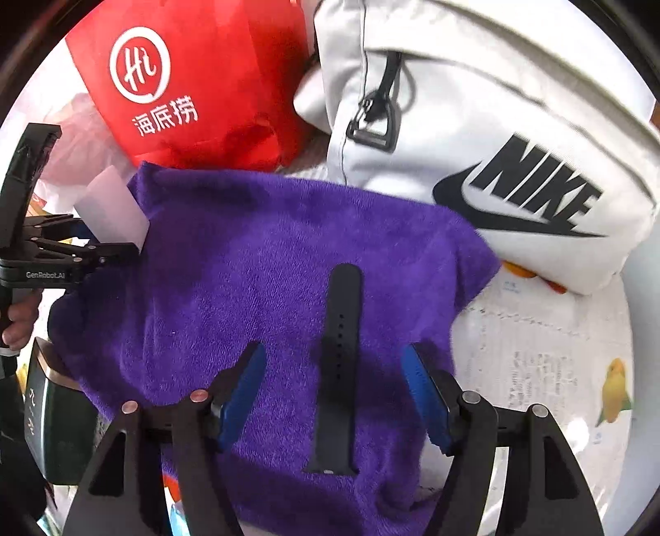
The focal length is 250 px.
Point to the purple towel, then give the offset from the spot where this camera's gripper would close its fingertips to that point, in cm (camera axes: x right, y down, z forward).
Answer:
[248, 264], offset (-6.5, -4.8, 4.9)

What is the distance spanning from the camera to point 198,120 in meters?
0.165

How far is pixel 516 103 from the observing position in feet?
0.278

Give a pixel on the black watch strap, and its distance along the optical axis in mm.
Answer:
(336, 363), 143 mm

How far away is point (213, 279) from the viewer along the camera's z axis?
0.175m

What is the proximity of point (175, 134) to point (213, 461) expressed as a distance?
258 millimetres

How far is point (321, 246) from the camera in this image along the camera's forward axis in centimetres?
18.0

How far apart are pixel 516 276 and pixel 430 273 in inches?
3.68

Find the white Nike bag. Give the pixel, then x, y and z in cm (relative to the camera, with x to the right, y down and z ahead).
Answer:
[495, 136], at (8.6, -7.7, 10.0)

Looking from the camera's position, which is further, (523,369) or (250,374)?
(523,369)

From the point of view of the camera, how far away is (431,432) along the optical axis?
71 mm

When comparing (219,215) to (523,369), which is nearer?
(523,369)

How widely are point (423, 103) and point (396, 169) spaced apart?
0.155 feet

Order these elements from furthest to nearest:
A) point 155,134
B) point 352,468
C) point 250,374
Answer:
point 155,134 → point 352,468 → point 250,374

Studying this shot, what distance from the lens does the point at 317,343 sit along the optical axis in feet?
0.492

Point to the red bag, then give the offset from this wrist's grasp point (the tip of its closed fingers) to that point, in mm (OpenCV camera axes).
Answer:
[193, 91], offset (-116, -190, 9)

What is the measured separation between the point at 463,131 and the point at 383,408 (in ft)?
0.520

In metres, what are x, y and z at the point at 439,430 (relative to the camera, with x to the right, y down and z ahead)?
(0.033, 0.048, 0.066)

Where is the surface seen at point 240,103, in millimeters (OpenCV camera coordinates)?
(-74, -138, 153)

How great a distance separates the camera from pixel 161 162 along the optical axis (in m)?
0.210

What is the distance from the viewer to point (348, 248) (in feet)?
0.574
